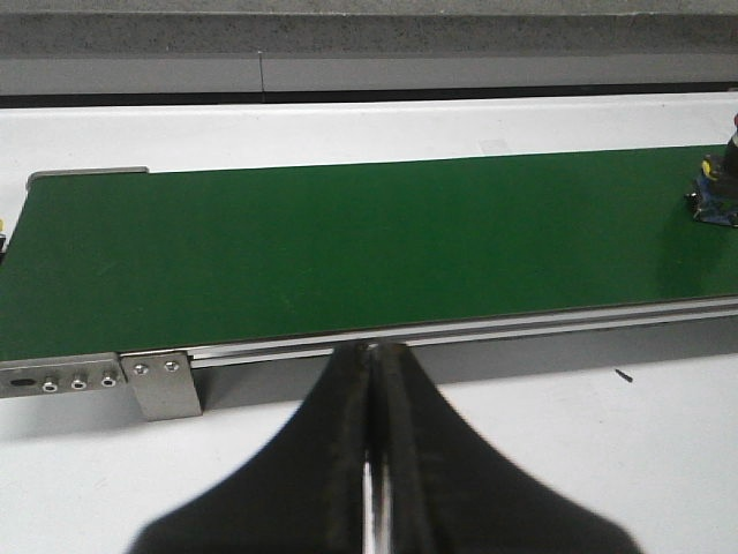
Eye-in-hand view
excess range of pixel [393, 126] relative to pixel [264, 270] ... 0.240 m
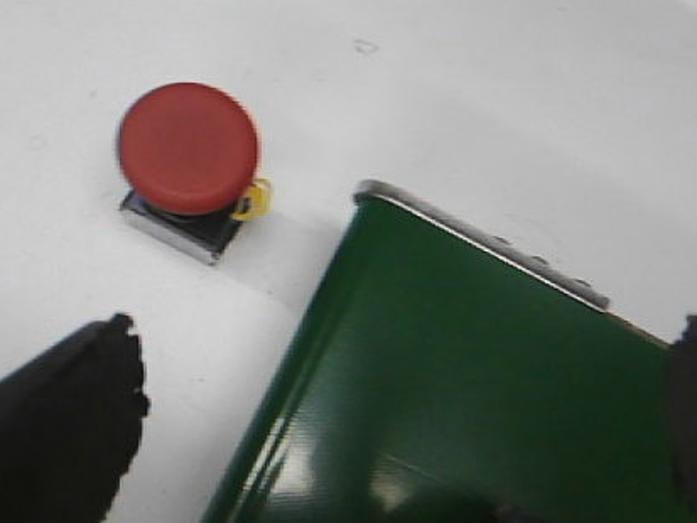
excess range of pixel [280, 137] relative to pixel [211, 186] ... 0.084 m
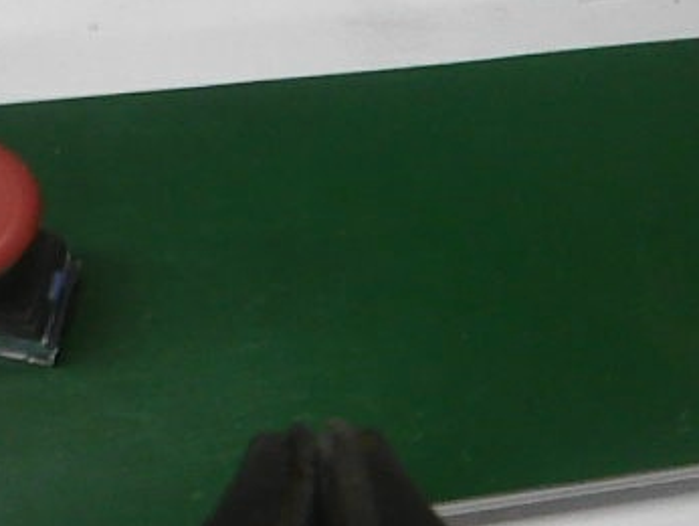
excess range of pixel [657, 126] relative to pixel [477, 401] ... 0.048 m
